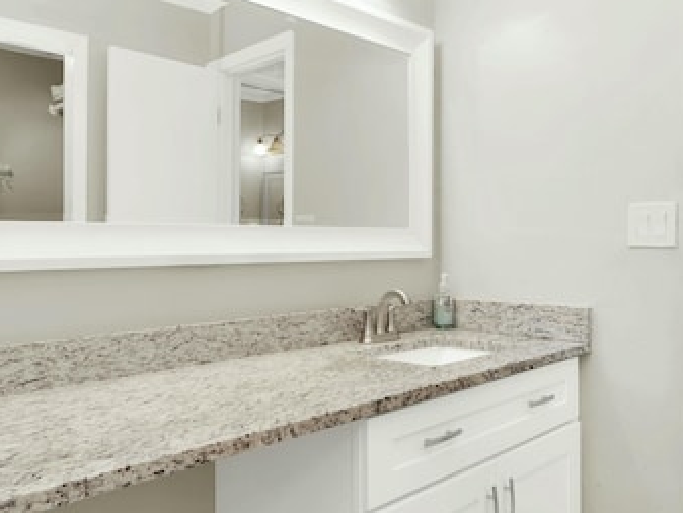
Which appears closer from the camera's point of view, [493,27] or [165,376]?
[165,376]

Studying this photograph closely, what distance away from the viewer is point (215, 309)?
162 cm

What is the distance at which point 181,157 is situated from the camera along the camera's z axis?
1554 millimetres

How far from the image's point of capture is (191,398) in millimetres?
1231

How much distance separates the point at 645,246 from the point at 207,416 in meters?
1.31

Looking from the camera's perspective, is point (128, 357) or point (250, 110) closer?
point (128, 357)

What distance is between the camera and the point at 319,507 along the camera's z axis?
1271mm

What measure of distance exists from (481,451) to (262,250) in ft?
2.51

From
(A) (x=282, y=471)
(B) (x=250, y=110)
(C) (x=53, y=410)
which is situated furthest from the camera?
(B) (x=250, y=110)

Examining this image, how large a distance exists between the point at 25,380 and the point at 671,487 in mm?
1666

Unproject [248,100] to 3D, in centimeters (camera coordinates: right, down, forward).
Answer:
(-26, -43, 169)

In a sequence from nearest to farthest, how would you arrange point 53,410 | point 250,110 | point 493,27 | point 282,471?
1. point 53,410
2. point 282,471
3. point 250,110
4. point 493,27

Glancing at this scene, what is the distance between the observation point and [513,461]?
1.57 meters

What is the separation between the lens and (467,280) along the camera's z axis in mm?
2184

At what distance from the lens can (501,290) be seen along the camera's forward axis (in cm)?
209

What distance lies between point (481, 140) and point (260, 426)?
55.8 inches

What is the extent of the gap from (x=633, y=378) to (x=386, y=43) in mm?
1299

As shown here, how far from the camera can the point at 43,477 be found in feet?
2.74

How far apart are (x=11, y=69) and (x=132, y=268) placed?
1.63 ft

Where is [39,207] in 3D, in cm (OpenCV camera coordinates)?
(-65, -11, 132)

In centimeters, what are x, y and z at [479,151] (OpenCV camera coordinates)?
(48, -37, 213)

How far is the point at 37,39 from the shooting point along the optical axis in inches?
51.7
